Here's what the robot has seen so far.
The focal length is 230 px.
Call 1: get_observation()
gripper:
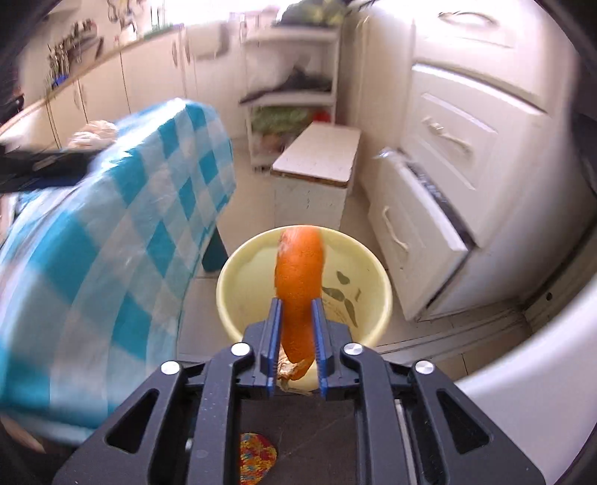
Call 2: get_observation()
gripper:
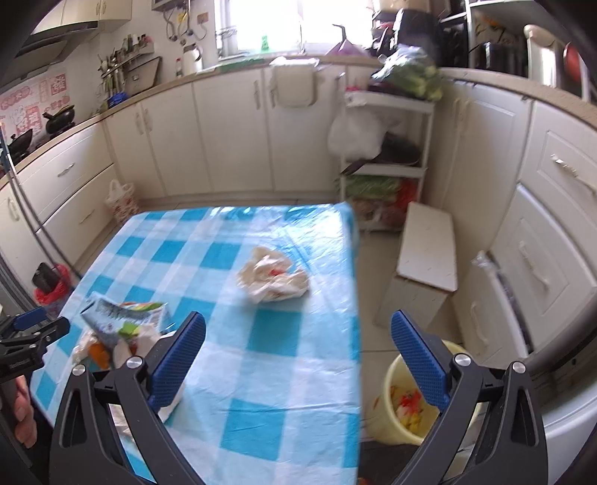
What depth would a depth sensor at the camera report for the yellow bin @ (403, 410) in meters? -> 0.405
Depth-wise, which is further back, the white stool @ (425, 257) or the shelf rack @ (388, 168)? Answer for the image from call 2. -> shelf rack
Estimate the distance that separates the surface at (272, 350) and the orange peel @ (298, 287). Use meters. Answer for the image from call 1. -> 0.046
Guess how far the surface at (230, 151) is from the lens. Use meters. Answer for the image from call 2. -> 1.074
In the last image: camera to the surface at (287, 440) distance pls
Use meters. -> 0.151
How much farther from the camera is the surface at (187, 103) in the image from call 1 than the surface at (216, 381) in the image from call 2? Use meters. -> 0.100
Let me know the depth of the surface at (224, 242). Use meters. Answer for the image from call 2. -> 0.362
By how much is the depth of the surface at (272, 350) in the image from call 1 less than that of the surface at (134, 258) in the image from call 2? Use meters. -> 0.263
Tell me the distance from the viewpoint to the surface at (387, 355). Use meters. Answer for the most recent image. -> 0.610
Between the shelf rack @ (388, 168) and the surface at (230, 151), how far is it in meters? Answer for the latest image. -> 0.778
